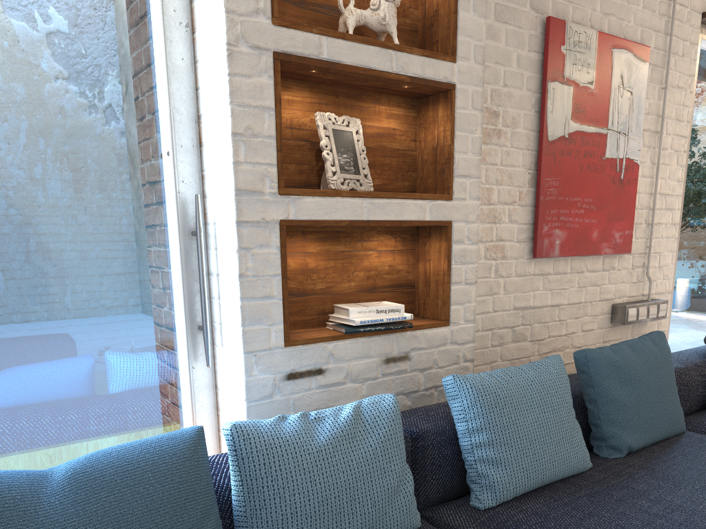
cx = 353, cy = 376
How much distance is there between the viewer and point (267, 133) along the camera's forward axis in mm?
1654

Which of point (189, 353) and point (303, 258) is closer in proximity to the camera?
point (189, 353)

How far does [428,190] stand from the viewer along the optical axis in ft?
7.07

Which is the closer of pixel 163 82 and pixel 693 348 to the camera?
pixel 163 82

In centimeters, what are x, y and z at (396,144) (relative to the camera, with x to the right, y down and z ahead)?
(15, -82, 212)

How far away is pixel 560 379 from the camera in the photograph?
6.53ft

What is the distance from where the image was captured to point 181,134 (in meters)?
1.73

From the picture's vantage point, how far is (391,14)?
73.2 inches

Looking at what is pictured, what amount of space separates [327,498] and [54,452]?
852 millimetres

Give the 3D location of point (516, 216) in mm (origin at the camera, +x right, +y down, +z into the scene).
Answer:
(690, -676, 2542)

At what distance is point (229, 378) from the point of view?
6.00ft

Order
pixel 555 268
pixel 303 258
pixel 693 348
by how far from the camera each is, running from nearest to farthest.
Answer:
pixel 303 258
pixel 555 268
pixel 693 348

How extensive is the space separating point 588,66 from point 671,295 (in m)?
1.48

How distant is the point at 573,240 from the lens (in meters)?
2.74

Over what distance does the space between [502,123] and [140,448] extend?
192cm

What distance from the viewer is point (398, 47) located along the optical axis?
6.07 ft

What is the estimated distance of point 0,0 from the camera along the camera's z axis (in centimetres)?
148

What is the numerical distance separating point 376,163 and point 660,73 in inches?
72.2

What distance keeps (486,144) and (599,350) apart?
92 centimetres

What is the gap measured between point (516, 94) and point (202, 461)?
6.45 feet

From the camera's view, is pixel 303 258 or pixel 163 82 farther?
pixel 303 258

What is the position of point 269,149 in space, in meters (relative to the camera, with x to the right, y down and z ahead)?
(-0.23, -0.63, 1.67)

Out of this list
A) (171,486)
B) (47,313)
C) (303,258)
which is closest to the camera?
(171,486)
